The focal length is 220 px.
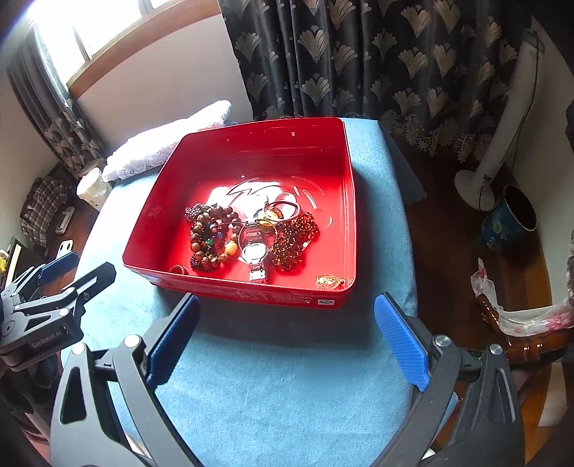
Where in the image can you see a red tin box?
(250,144)

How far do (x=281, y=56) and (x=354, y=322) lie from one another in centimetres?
82.1

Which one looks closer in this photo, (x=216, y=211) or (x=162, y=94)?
(x=216, y=211)

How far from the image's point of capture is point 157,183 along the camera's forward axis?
0.252m

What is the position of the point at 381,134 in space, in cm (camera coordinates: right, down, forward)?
(15.8, -17.0, 32.0)

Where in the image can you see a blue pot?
(509,219)

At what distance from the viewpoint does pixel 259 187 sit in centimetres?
30.1

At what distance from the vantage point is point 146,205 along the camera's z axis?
0.235 m

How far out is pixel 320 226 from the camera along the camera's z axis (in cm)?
25.7

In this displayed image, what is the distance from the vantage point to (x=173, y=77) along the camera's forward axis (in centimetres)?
73.7

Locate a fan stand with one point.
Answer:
(480, 180)

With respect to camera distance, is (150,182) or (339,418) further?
(150,182)

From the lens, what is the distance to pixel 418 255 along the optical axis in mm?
728

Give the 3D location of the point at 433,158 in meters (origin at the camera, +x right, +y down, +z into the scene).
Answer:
(0.772, -0.407, 0.931)

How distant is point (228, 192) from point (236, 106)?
0.739m

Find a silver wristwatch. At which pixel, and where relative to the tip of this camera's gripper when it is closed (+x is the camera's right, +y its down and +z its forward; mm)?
(255,252), offset (-36, -19, 107)

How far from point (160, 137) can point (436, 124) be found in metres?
1.001

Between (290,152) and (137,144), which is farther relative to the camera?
(137,144)

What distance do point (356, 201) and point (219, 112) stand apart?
0.989 ft

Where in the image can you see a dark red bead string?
(292, 241)

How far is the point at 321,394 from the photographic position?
0.167 meters

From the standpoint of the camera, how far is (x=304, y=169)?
1.000 feet
